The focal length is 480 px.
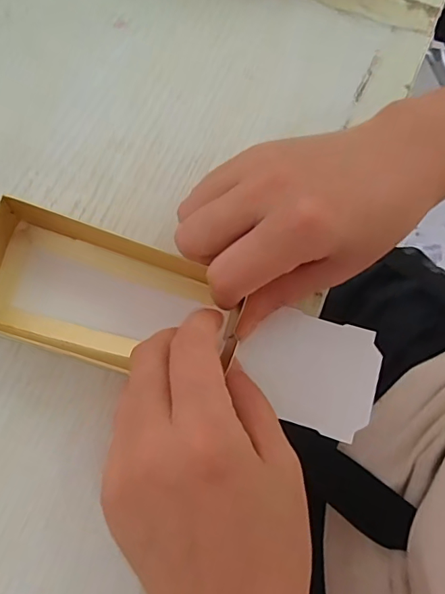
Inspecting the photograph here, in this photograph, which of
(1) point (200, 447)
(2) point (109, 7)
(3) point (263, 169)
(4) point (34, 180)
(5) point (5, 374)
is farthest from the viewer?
(2) point (109, 7)

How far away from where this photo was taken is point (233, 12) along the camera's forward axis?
0.278m

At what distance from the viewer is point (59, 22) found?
10.26 inches

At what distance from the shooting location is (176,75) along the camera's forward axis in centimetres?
26.5

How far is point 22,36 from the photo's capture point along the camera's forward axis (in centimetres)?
25.8

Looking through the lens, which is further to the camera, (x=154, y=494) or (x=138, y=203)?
(x=138, y=203)

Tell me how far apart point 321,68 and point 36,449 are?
9.77 inches

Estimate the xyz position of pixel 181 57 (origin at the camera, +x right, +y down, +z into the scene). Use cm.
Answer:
(-2.5, -13.6, 26.9)

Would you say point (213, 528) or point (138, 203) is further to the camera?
point (138, 203)

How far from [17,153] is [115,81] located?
0.068m

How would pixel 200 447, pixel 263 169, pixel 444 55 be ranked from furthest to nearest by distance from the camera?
pixel 444 55
pixel 263 169
pixel 200 447

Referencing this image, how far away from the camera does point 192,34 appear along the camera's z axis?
10.77 inches

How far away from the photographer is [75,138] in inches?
9.65

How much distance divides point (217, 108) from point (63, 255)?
4.62 inches

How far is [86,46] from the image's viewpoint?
0.260 meters

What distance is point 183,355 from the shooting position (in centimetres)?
16.8

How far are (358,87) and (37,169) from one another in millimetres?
179

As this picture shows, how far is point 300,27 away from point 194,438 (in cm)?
24.2

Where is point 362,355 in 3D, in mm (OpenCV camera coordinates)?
(63, 27, 232)

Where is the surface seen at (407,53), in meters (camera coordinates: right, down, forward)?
(0.100, -0.136, 0.279)

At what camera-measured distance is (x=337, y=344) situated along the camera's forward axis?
0.232 metres

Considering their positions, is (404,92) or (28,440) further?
(404,92)

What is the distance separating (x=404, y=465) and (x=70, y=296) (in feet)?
0.762
